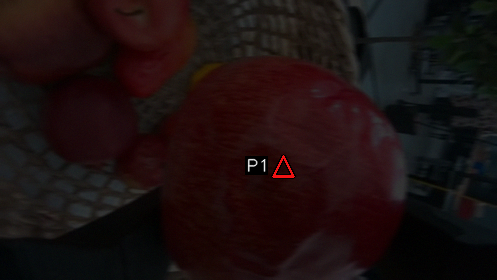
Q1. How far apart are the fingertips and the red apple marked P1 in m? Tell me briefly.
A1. 0.050 m, roughly.

